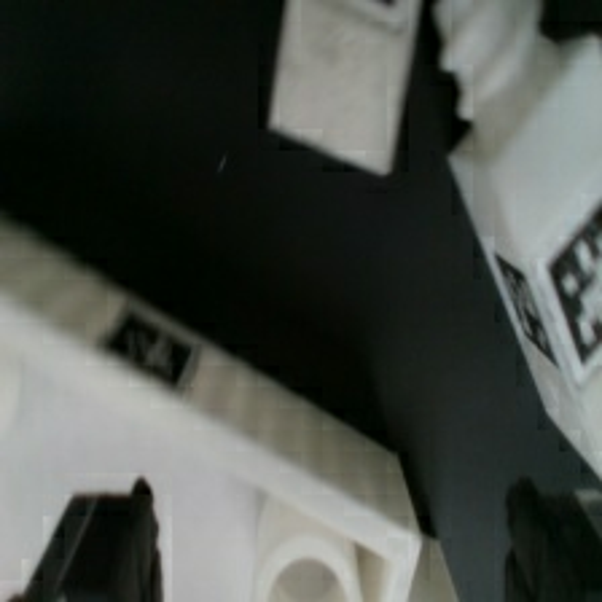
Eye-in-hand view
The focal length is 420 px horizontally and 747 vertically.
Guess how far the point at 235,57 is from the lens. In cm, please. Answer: 13.0
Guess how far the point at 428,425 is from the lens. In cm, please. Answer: 14.8
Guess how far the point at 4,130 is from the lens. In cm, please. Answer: 13.2
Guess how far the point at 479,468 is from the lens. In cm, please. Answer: 15.1
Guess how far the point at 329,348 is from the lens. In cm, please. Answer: 14.3
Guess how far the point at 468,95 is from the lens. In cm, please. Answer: 11.5
